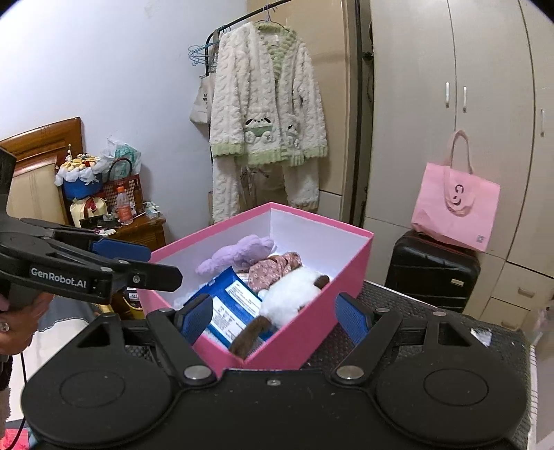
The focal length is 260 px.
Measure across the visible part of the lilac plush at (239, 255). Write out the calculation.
Real size ≈ 12.3 cm
Edges: (199, 274), (273, 240)
Size in the image = √((273 − 199)² + (274 − 240)²) = 81 px
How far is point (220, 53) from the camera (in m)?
0.818
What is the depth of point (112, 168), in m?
1.065
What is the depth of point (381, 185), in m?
1.028
